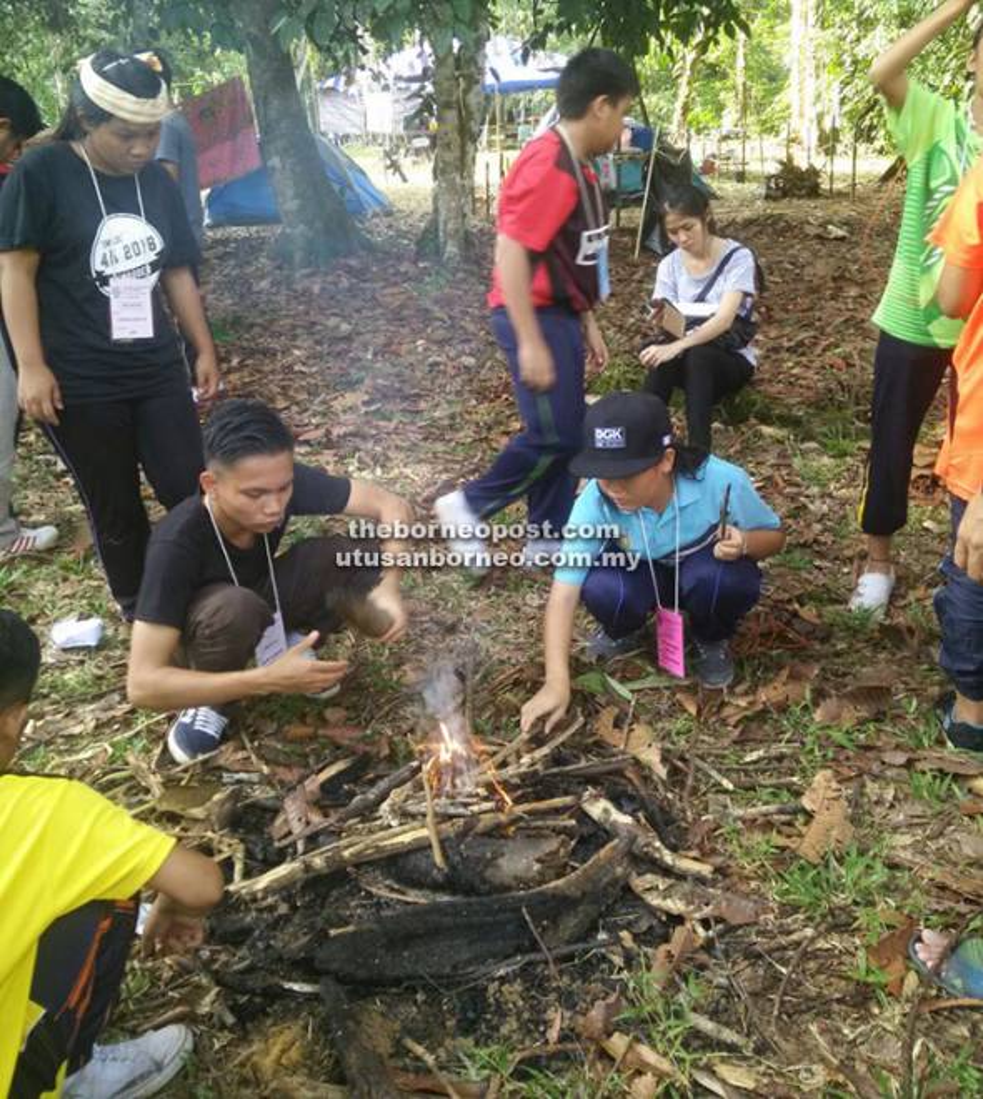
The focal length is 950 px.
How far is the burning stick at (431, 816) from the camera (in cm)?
271.7
